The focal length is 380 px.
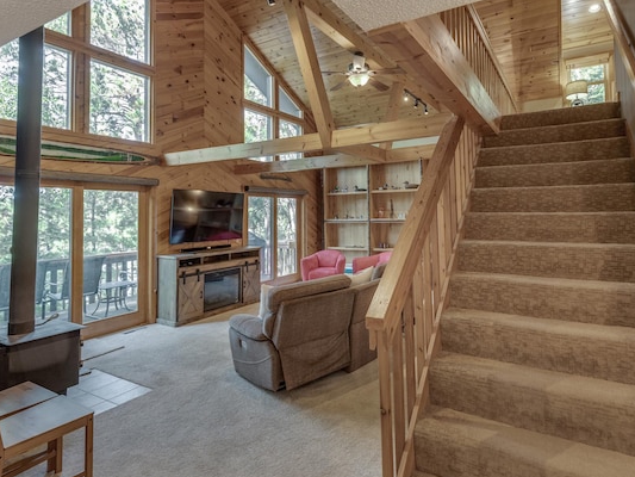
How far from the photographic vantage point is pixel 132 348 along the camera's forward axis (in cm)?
459

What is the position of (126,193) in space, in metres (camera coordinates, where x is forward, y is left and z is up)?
(5.52, 2.65, 0.63)

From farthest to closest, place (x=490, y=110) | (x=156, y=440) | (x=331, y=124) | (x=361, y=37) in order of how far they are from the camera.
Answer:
1. (x=361, y=37)
2. (x=331, y=124)
3. (x=490, y=110)
4. (x=156, y=440)

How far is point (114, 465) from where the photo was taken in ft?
7.96

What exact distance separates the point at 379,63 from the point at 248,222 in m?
3.71

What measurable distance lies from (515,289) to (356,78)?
3.33 m

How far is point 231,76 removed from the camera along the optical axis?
695 cm

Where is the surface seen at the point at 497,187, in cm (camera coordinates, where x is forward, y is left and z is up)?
(305, -148, 42)

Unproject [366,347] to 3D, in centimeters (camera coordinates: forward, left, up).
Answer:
(383, -50, -109)

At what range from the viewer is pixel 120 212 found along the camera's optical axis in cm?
545

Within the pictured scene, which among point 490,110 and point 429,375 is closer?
point 429,375

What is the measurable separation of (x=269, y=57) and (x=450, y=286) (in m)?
6.98

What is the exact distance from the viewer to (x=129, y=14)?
5.61 meters

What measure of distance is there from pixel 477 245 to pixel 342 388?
1.73 metres

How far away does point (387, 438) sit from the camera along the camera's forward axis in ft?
5.45

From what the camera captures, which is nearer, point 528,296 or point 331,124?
point 528,296

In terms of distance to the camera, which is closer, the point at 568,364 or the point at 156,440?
the point at 568,364

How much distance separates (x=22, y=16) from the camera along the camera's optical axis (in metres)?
1.23

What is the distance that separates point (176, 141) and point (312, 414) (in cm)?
474

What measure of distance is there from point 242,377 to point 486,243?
2459 mm

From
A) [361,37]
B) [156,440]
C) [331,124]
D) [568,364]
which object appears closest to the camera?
[568,364]

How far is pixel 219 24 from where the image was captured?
263 inches

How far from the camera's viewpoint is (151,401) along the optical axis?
326 cm
